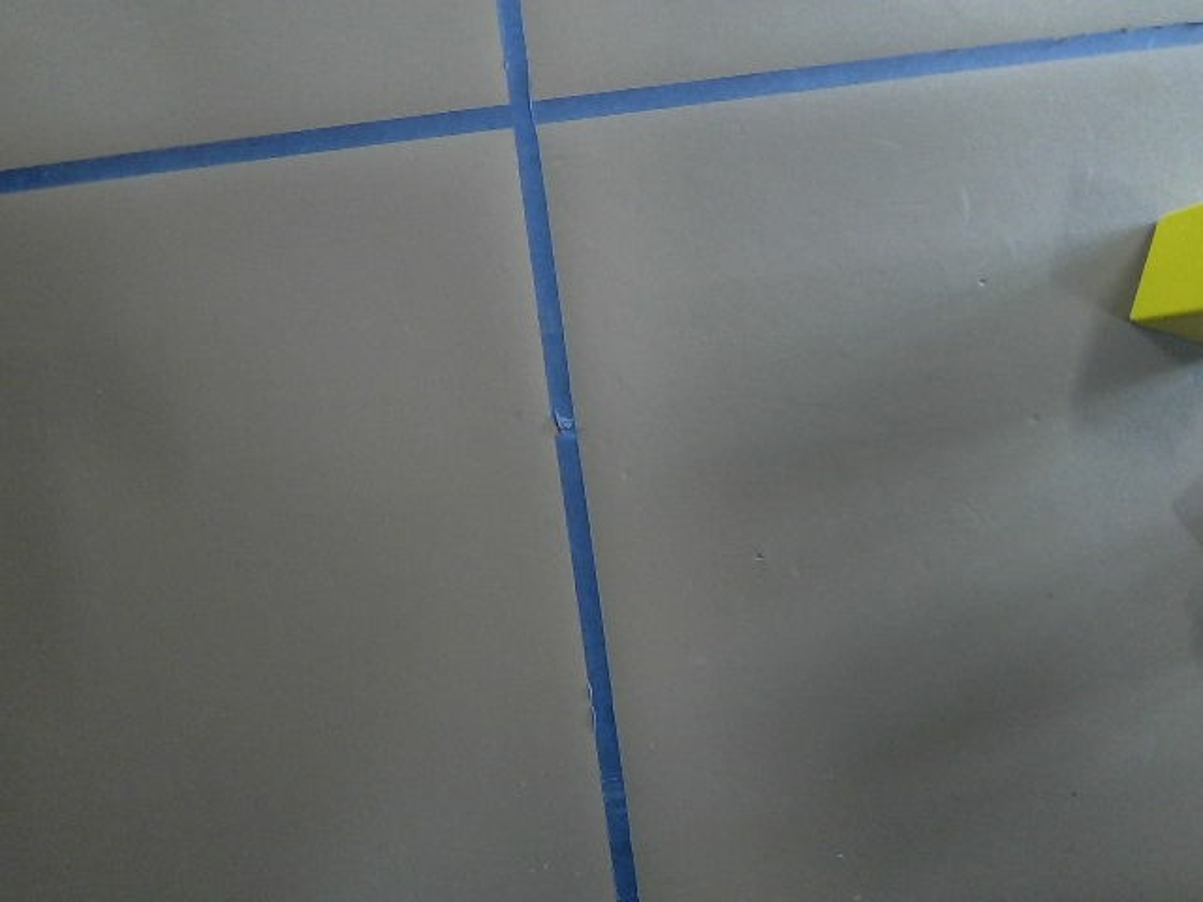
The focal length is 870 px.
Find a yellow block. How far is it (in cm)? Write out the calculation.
Position in the image: (1168, 305)
Edge pixels: (1166, 217), (1166, 331)
Size in the image = 331 − 217 = 114 px
True size ≈ 5.0 cm
Distance from the camera = focal length × true size / size in the image = 870 × 5.0 / 114 = 38.2 cm
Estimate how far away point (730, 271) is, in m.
0.38
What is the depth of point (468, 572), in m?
0.38
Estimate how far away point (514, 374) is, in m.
0.38
